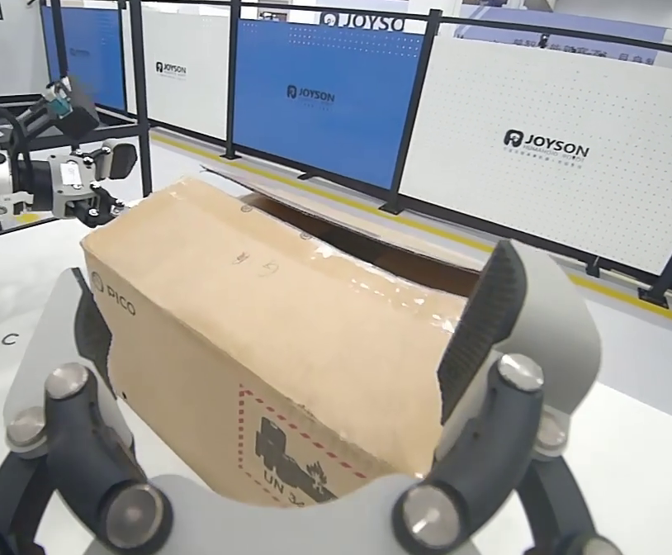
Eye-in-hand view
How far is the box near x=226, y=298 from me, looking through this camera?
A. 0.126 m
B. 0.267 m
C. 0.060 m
B
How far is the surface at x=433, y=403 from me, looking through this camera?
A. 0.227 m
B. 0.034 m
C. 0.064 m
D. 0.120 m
A
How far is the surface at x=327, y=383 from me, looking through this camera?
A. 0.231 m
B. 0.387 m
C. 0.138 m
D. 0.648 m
A
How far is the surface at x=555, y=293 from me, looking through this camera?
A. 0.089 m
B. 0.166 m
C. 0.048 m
A
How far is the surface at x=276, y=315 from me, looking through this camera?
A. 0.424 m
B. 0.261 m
B
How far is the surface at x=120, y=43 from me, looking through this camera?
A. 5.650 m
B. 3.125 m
B
